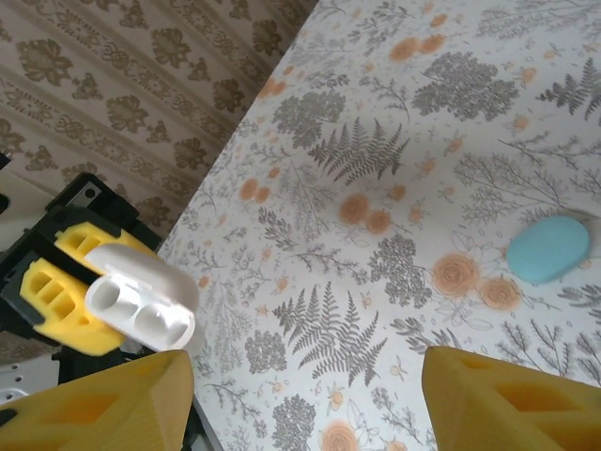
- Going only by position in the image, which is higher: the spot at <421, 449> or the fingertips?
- the fingertips
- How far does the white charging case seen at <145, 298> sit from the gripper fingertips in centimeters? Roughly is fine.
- 10 cm
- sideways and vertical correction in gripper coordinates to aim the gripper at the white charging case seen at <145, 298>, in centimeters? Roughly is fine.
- left by 7 cm, down by 3 cm
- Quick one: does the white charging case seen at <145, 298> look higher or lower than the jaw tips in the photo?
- higher
